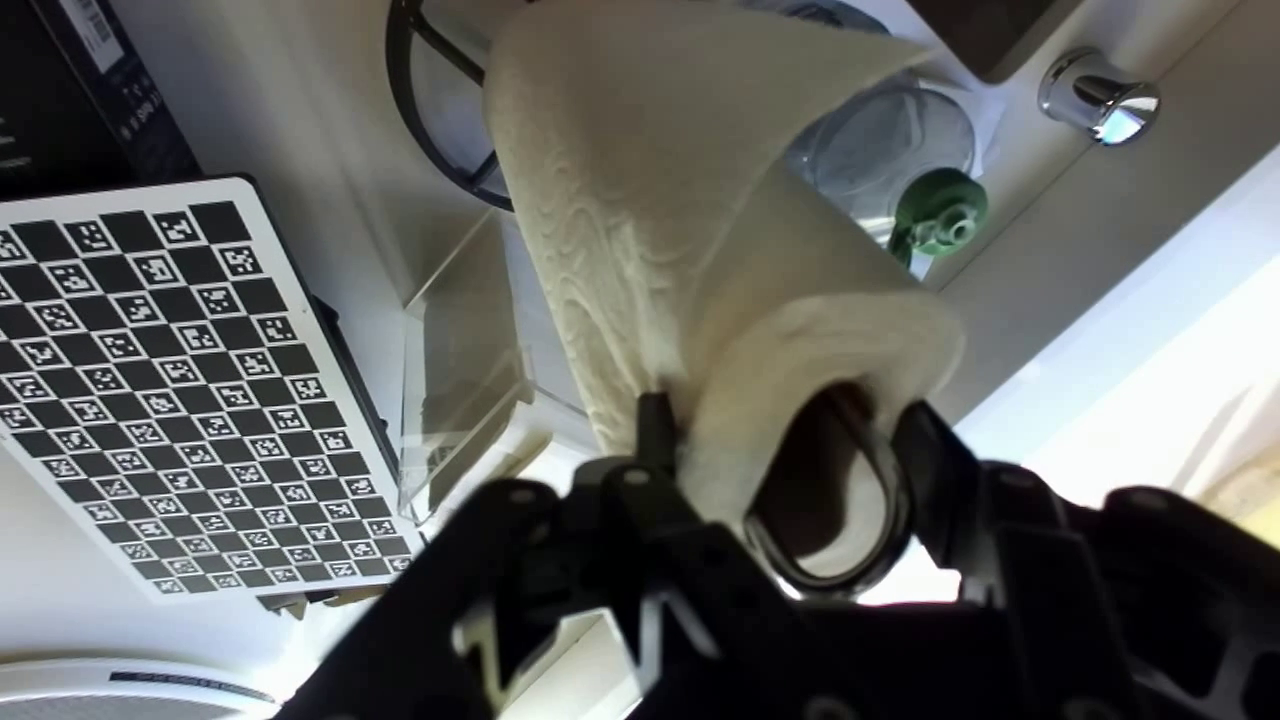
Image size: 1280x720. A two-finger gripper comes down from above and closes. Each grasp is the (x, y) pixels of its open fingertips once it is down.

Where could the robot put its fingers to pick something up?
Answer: [[1064, 144], [1127, 50]]

